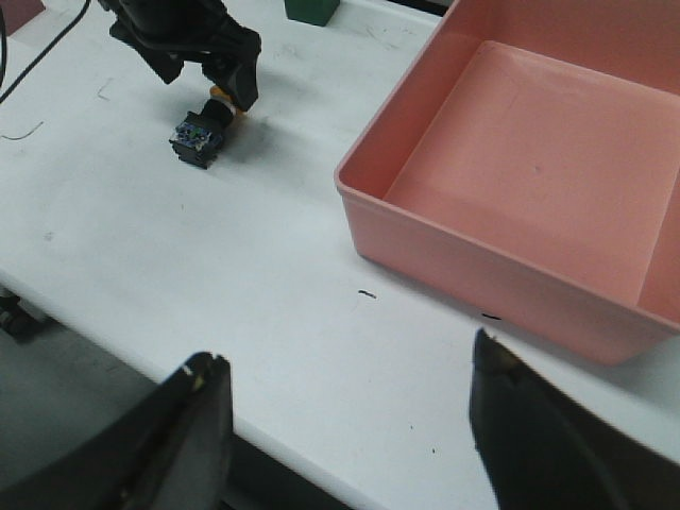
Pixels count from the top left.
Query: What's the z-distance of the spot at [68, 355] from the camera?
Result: approximately 1.191 metres
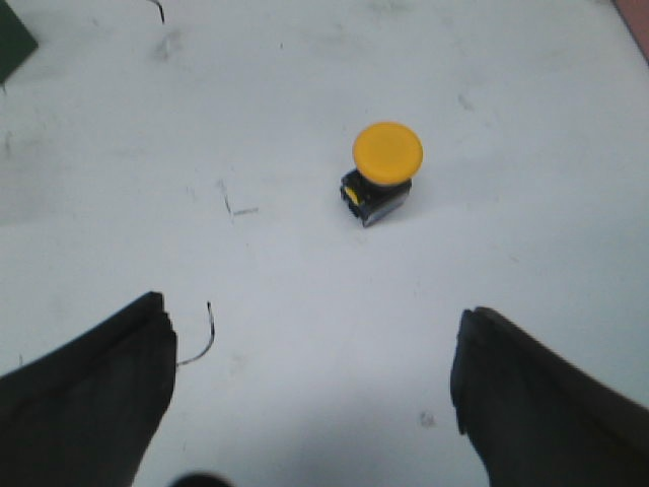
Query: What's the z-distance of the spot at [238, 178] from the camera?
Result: approximately 0.338 metres
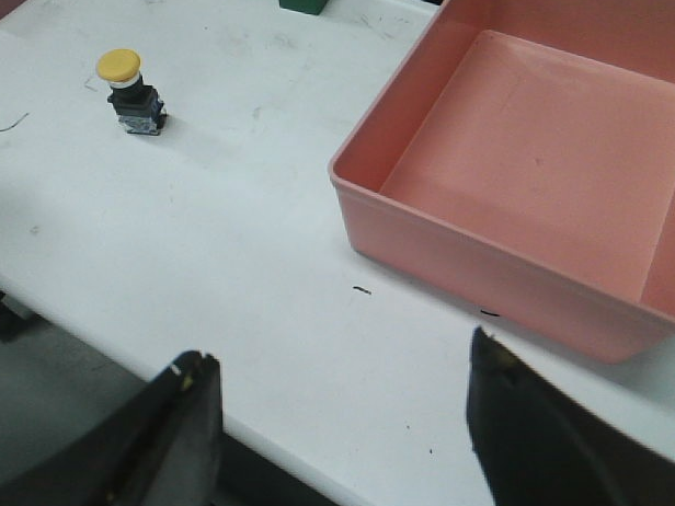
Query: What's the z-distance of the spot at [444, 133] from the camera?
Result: approximately 0.497 metres
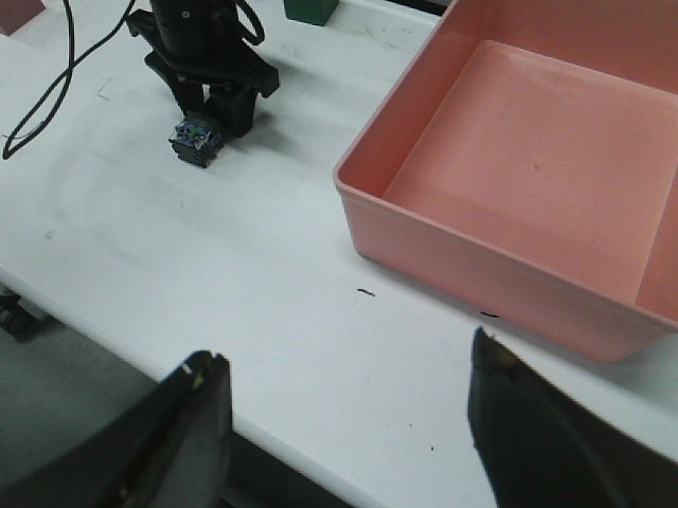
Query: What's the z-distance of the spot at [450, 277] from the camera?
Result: approximately 0.385 metres
